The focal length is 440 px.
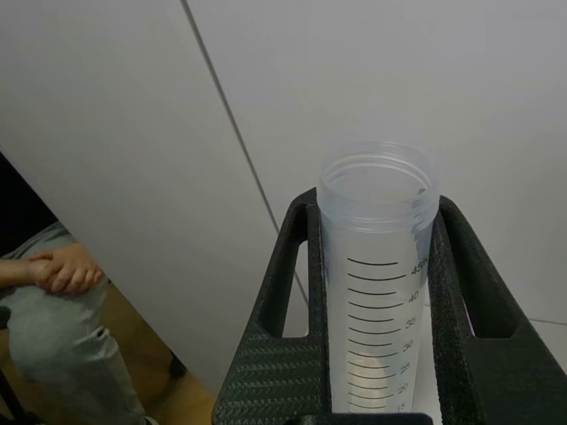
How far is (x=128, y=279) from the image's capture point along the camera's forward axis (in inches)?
31.58

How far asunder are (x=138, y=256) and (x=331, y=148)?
0.442 meters

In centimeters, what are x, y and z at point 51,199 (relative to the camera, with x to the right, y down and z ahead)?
(-33.8, -1.9, 68.7)

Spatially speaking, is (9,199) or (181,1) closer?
(181,1)

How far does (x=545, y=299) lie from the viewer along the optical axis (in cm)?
42.0

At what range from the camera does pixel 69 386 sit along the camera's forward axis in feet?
3.177

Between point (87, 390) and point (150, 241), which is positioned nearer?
point (150, 241)

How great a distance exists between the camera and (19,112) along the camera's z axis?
539 millimetres

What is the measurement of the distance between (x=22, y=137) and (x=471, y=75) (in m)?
0.534

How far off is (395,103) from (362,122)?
1.33 inches

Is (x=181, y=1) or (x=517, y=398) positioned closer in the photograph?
(x=517, y=398)

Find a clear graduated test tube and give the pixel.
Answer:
(376,273)

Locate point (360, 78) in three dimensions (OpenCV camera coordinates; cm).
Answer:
(6.0, -10.3, 33.2)

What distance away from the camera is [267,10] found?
0.322 m

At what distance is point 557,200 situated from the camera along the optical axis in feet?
1.112

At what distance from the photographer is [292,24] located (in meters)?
0.322

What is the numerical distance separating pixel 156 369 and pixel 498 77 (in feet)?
5.000

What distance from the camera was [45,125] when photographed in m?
0.538
